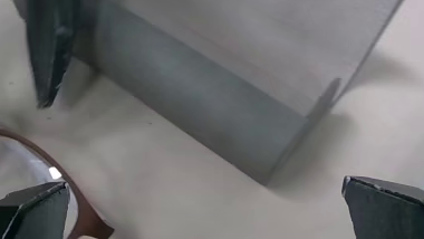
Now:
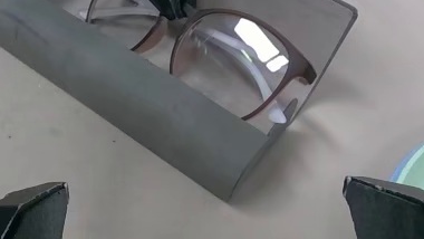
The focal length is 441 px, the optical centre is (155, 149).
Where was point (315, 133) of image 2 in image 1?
[358, 115]
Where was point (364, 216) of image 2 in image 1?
on the gripper
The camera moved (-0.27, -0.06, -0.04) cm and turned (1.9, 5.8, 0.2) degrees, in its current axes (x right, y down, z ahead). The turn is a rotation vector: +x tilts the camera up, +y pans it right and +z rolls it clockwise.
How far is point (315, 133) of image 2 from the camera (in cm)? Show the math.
Match in image 1: (358, 115)
Lens distortion: small
Without the rotation = (358, 115) rotated by (-1.9, -5.8, -0.2) degrees = (306, 130)
Shift in x = 306 - 315 = -9 px, too small to triangulate
Depth ≈ 14.4 cm
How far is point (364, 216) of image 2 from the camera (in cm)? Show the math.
Match in image 1: it moves with the camera, so can't triangulate
Depth ≈ 8.8 cm
